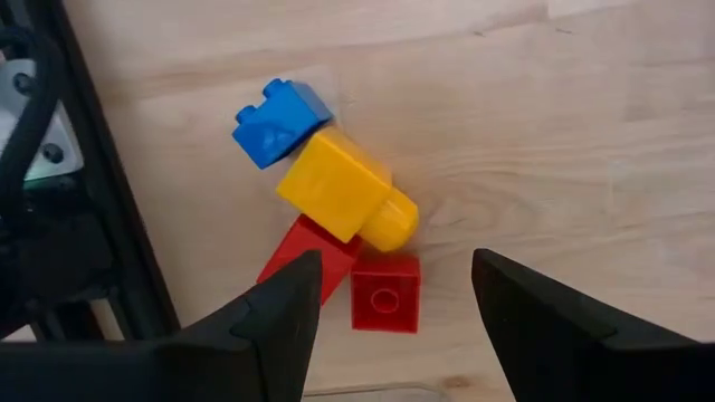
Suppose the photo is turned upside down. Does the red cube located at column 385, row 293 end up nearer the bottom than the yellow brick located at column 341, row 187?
No.
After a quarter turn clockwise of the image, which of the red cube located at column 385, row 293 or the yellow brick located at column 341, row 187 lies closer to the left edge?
The red cube.
